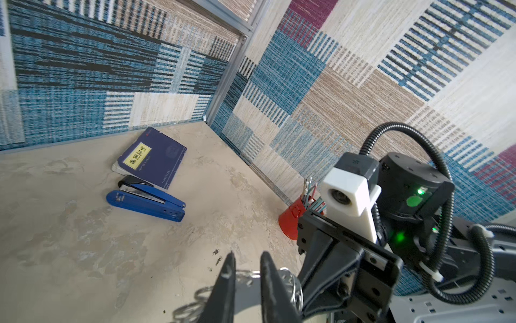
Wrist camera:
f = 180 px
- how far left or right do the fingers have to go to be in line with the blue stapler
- left 22.9 cm
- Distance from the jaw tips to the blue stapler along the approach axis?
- 24.7 cm
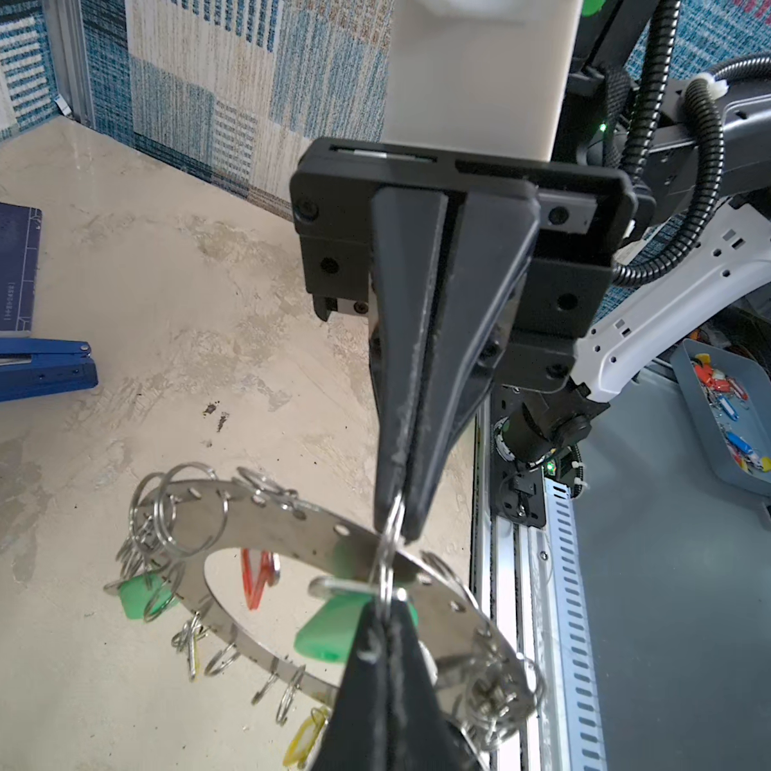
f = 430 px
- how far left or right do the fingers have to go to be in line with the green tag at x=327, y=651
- left 1.4 cm
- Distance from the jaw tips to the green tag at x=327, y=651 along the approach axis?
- 1.2 cm
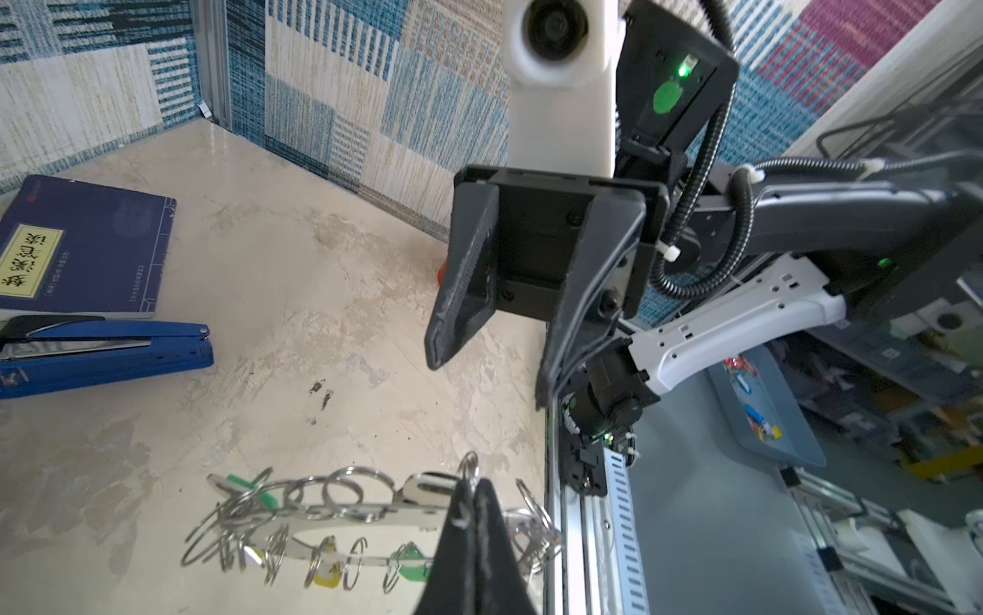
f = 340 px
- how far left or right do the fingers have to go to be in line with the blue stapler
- left 34.1 cm
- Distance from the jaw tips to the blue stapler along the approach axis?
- 20.3 cm
